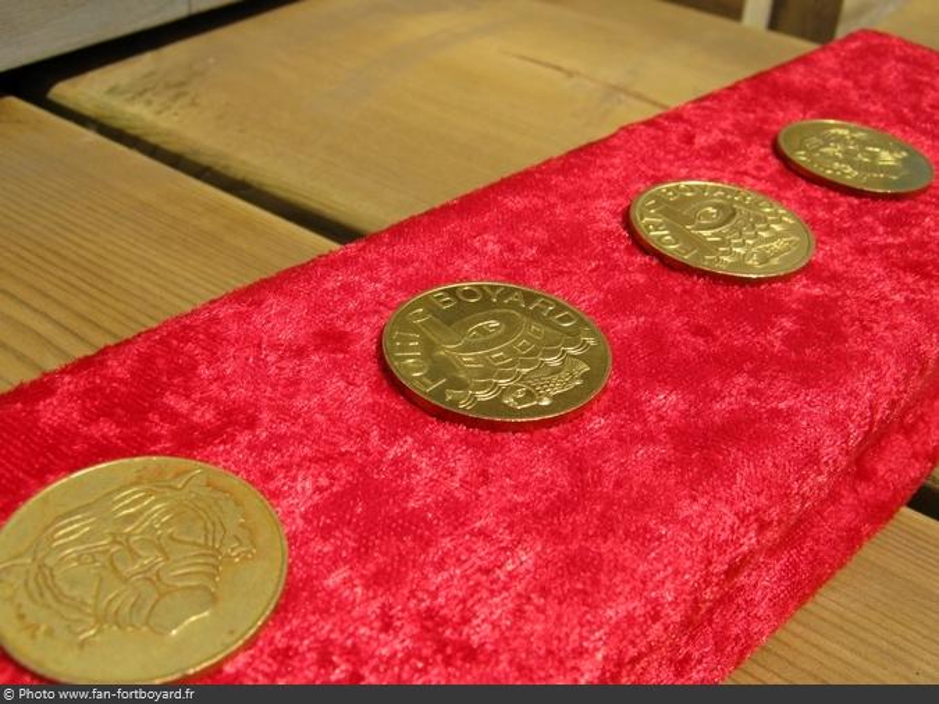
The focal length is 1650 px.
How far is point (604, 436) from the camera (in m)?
0.236
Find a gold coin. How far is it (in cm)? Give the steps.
Pixel: (495, 354)
Opposite edges: (381, 340), (607, 365)
Apparent size = √((607 − 381)² + (365 − 340)²) = 227 px
Physical size ≈ 3.4 cm
Depth = focal length × physical size ÷ apparent size = 1650 × 3.4 ÷ 227 = 24.7 cm
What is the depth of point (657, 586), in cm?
21.7
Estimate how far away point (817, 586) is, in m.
0.254
